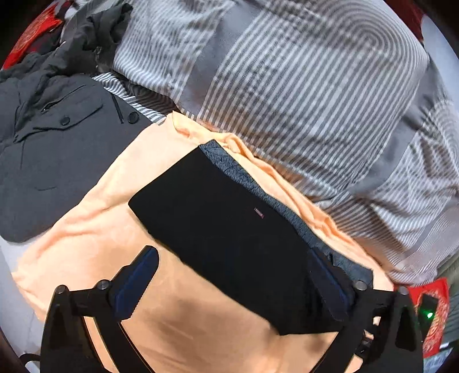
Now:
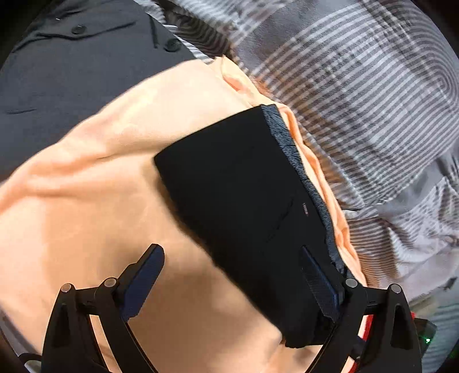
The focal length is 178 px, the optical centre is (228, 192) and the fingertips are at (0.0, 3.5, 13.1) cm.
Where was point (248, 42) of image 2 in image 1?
[186, 94]
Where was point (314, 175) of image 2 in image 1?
[274, 181]
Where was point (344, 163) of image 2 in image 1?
[296, 162]
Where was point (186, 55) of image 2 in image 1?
[144, 123]
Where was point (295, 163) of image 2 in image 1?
[239, 179]
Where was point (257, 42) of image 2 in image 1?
[192, 91]
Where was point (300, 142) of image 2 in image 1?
[252, 158]
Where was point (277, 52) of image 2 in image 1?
[208, 93]
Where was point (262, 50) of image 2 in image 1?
[198, 96]
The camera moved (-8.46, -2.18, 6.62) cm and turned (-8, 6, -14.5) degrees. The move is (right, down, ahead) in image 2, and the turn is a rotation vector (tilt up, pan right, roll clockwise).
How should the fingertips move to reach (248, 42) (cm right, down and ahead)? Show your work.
Match in image 1: (186, 94)
Lens distortion: too large to triangulate
Depth ~ 19.0 cm
Right of the camera ~ 2.9 cm
Down from the camera ~ -21.9 cm
From the fingertips = (right, down, depth) - fingertips = (2.9, -21.9, 19.0) - (0.0, 3.5, 13.1) = (2.9, -25.4, 5.9) cm
Is that point where the fingertips would close? no
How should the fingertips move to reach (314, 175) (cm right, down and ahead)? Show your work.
Match in image 1: (274, 181)
Lens distortion: too large to triangulate
Depth ~ 26.5 cm
Right of the camera ~ 14.0 cm
Down from the camera ~ -2.8 cm
From the fingertips = (right, down, depth) - fingertips = (14.0, -2.8, 26.5) - (0.0, 3.5, 13.1) = (14.0, -6.3, 13.4) cm
Is that point where the fingertips would close? no
